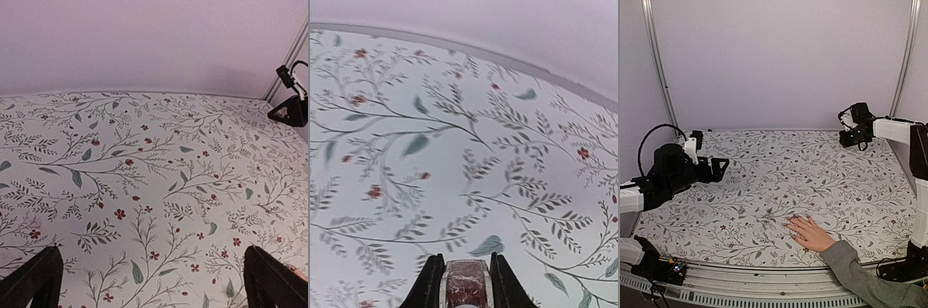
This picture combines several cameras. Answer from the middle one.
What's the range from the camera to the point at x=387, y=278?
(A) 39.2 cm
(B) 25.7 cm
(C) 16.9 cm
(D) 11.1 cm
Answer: C
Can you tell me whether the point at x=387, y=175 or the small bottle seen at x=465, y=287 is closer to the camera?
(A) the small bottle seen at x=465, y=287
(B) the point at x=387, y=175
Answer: A
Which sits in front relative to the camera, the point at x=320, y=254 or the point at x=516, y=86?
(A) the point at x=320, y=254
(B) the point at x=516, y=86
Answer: A
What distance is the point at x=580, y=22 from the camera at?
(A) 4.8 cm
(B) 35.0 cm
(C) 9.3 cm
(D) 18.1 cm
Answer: D
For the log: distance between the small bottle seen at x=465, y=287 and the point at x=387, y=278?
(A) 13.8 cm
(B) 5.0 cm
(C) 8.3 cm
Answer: A
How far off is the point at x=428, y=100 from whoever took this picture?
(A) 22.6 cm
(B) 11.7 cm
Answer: A
